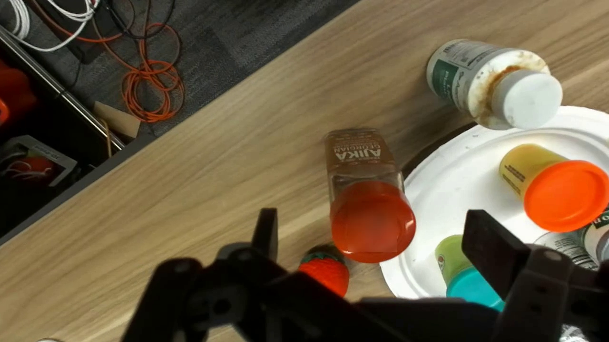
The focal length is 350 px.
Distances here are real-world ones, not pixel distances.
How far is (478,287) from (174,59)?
127.5 centimetres

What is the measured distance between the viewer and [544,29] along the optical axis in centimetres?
23.7

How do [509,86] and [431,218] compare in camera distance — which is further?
[431,218]

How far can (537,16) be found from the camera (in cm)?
23.3

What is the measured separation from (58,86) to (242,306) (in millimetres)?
1445

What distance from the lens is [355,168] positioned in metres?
0.198

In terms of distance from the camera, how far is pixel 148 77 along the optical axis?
1296 millimetres

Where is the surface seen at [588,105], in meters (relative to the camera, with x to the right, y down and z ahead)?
(0.209, -0.050, 0.258)

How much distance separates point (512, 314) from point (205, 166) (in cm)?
24.4

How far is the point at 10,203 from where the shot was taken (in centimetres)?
111.0

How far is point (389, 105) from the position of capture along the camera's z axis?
0.260 metres

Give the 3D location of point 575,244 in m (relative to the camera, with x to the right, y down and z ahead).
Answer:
(0.214, 0.057, 0.278)

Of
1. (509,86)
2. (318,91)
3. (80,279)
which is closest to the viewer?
(509,86)

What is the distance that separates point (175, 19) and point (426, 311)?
134.4 centimetres

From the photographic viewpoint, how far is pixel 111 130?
136.6 centimetres

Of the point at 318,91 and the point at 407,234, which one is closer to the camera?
the point at 407,234

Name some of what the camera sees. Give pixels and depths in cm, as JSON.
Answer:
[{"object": "red-capped bottle", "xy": [368, 194], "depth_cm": 17.5}]

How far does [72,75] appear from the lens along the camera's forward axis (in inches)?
51.17
